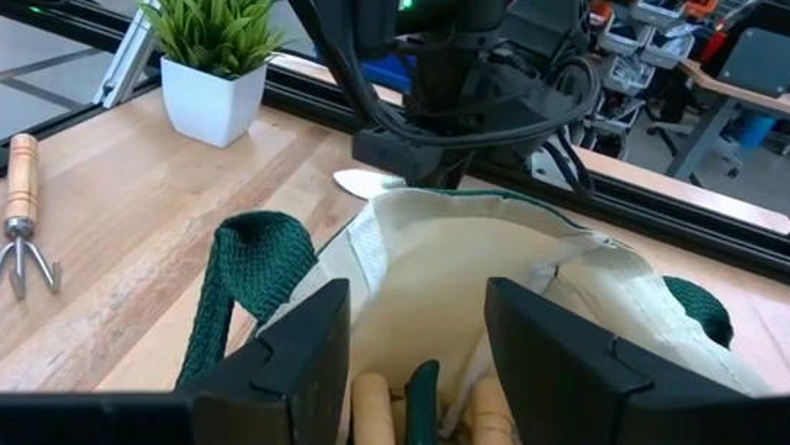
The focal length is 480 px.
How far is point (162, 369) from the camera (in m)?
0.239
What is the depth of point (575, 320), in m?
0.082
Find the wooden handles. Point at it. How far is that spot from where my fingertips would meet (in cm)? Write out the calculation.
Where the fingertips would meet: pixel (418, 299), depth ≈ 10.9 cm
Wooden handles: pixel (369, 420), depth ≈ 19.9 cm
Forward = object depth − fingertip depth = 19.9 − 10.9 = 9.0 cm
Right of the fingertips ≈ -1.2 cm
Down from the fingertips ≈ 6.6 cm
Straight-line distance = √(forward² + right² + down²) = √(9.0² + (-1.2)² + 6.6²) = 11.2 cm
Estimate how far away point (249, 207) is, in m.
0.362
